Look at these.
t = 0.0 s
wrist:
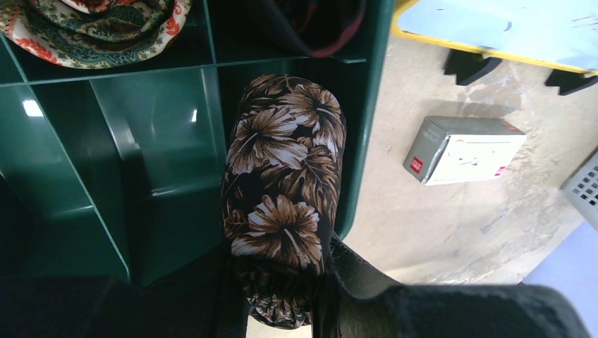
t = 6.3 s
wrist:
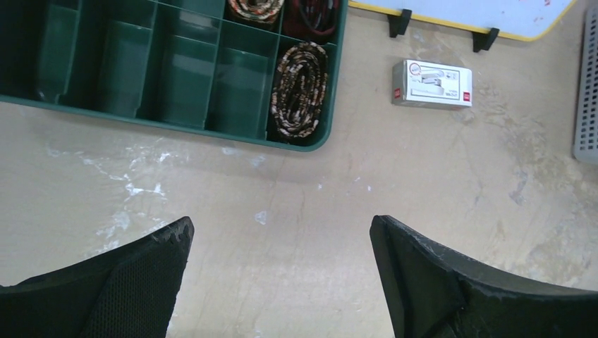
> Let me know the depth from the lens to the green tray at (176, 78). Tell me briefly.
34.4 cm from the camera.
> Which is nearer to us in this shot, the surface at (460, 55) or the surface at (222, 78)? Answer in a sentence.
It's the surface at (222, 78).
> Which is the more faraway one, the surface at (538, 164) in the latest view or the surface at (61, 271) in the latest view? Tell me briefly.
Looks like the surface at (538, 164) in the latest view.
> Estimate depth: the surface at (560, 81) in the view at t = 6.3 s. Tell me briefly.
Somewhere near 51.7 cm.
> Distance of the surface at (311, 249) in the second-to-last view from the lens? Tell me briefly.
Close to 8.9 cm.
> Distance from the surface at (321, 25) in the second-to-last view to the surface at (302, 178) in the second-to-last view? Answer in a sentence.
The distance is about 6.7 cm.
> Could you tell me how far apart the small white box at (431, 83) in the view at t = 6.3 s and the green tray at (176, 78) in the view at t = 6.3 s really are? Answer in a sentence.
My estimate is 32.2 cm.
